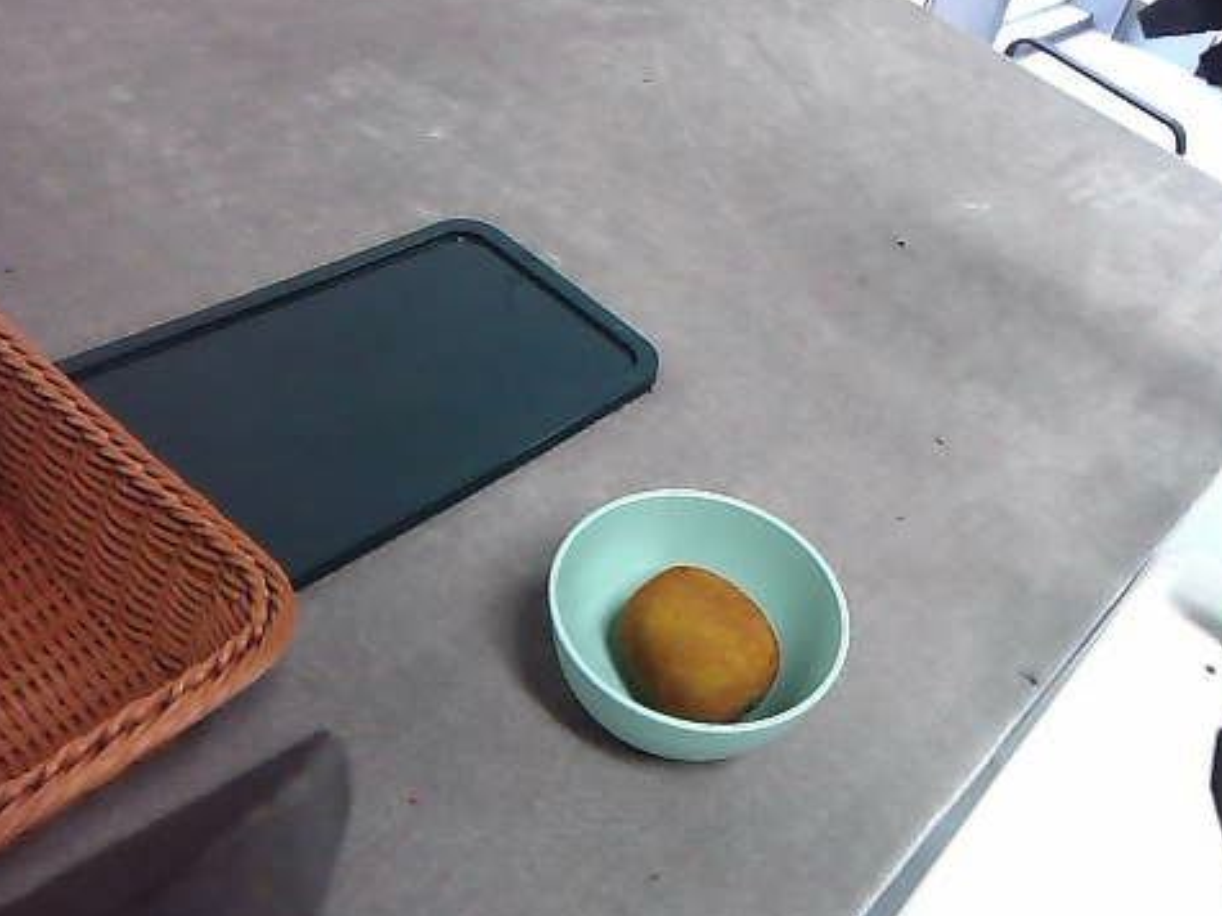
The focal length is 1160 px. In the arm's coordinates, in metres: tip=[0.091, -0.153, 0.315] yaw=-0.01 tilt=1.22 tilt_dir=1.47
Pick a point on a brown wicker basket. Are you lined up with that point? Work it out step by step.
Brown wicker basket: pixel (75, 577)
Going straight down, the gripper lands: below the picture
Offset right in the picture ≈ -0.211 m
Offset up in the picture ≈ 0.237 m
Picture right, in the arm's axes = (cos(yaw), sin(yaw)) = (cos(-0.01), sin(-0.01)) = (1.000, -0.010)
Picture up, in the arm's axes = (-sin(yaw), cos(yaw)) = (0.010, 1.000)
Move = offset right × picture right + offset up × picture up = -0.211 × (1.000, -0.010) + 0.237 × (0.010, 1.000) = (-0.209, 0.239) m
Target = tip + move = (0.091, -0.153) + (-0.209, 0.239) = (-0.118, 0.086) m
Distance to move = √((-0.209)² + 0.239²) = 0.317 m
Lined up (within 0.02 m)? 0.317 ≥ 0.02, so no
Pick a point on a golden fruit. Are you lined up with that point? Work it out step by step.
Golden fruit: pixel (695, 641)
Going straight down, the gripper lands: below the picture
Offset right in the picture ≈ 0.022 m
Offset up in the picture ≈ 0.230 m
Picture right, in the arm's axes = (cos(yaw), sin(yaw)) = (cos(-0.01), sin(-0.01)) = (1.000, -0.010)
Picture up, in the arm's axes = (-sin(yaw), cos(yaw)) = (0.010, 1.000)
Move = offset right × picture right + offset up × picture up = 0.022 × (1.000, -0.010) + 0.230 × (0.010, 1.000) = (0.024, 0.230) m
Target = tip + move = (0.091, -0.153) + (0.024, 0.230) = (0.115, 0.077) m
Distance to move = √(0.024² + 0.230²) = 0.231 m
Lined up (within 0.02 m)? 0.231 ≥ 0.02, so no
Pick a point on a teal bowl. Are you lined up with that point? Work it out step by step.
Teal bowl: pixel (592, 631)
Going straight down, the gripper lands: below the picture
Offset right in the picture ≈ -0.018 m
Offset up in the picture ≈ 0.251 m
Picture right, in the arm's axes = (cos(yaw), sin(yaw)) = (cos(-0.01), sin(-0.01)) = (1.000, -0.010)
Picture up, in the arm's axes = (-sin(yaw), cos(yaw)) = (0.010, 1.000)
Move = offset right × picture right + offset up × picture up = -0.018 × (1.000, -0.010) + 0.251 × (0.010, 1.000) = (-0.015, 0.251) m
Target = tip + move = (0.091, -0.153) + (-0.015, 0.251) = (0.076, 0.098) m
Distance to move = √((-0.015)² + 0.251²) = 0.251 m
Lined up (within 0.02 m)? 0.251 ≥ 0.02, so no
